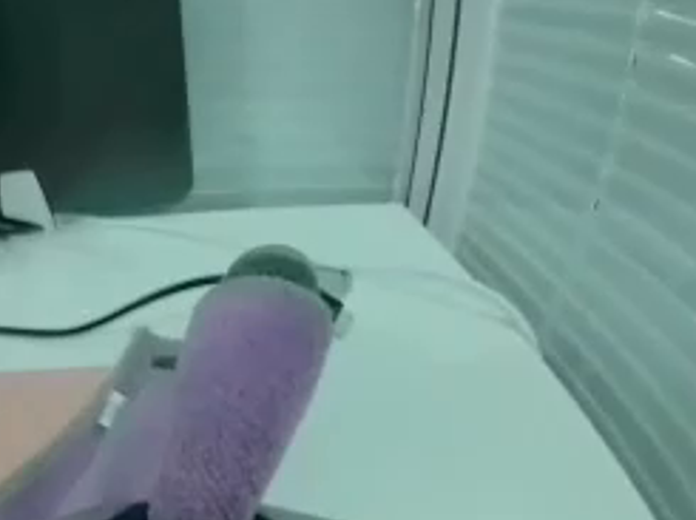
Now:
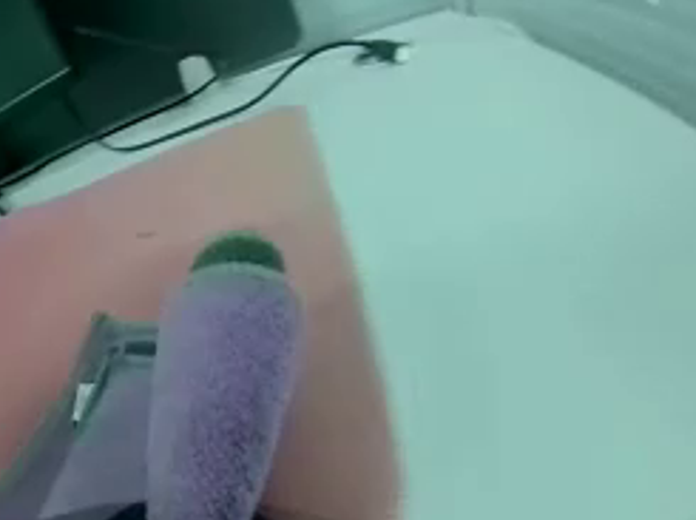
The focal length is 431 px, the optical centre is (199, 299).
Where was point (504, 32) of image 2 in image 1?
[496, 300]
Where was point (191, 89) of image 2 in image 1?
[14, 219]
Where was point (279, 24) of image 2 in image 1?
[164, 155]
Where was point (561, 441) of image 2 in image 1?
out of view
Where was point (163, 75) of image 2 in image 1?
out of view
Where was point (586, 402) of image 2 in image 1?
out of view
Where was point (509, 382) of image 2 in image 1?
out of view
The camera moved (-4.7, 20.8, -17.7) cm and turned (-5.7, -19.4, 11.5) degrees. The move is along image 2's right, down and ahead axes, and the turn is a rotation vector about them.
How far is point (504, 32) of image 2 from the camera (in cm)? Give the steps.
Same point in image 1: (496, 300)
Lens distortion: too large to triangulate
Depth by eye ≈ 35.3 cm
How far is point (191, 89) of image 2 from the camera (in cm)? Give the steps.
Same point in image 1: (14, 219)
Lens distortion: too large to triangulate
Depth by eye ≈ 59.6 cm
